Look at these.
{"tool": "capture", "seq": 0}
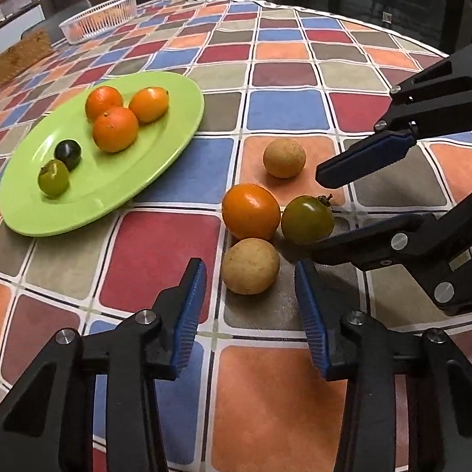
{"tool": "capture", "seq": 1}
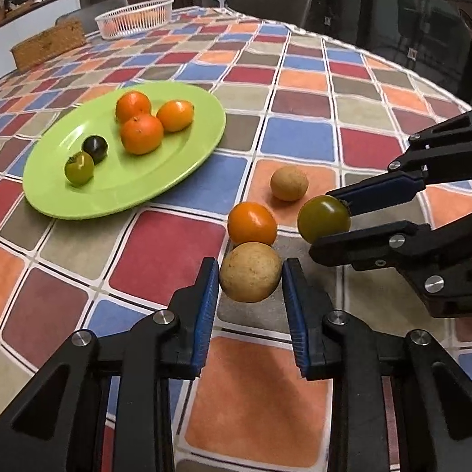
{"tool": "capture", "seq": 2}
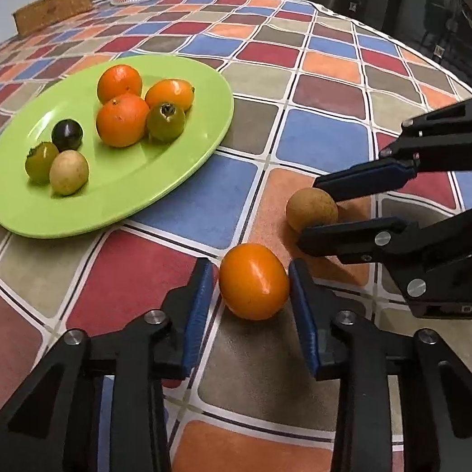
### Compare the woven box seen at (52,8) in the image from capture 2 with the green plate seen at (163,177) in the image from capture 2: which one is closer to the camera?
The green plate

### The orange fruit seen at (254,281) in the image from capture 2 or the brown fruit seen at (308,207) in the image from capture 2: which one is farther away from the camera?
The brown fruit

